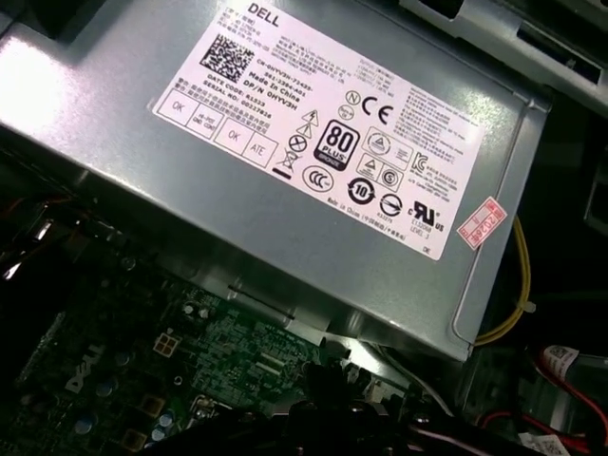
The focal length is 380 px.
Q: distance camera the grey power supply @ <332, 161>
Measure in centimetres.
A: Roughly 9.3 centimetres
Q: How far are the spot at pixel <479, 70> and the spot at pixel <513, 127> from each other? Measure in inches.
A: Roughly 0.8 inches
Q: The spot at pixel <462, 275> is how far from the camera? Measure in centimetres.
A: Roughly 9.4 centimetres
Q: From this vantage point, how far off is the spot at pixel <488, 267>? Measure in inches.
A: Roughly 3.8 inches
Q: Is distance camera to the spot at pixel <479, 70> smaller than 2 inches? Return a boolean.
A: False
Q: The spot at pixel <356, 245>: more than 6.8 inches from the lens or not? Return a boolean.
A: False
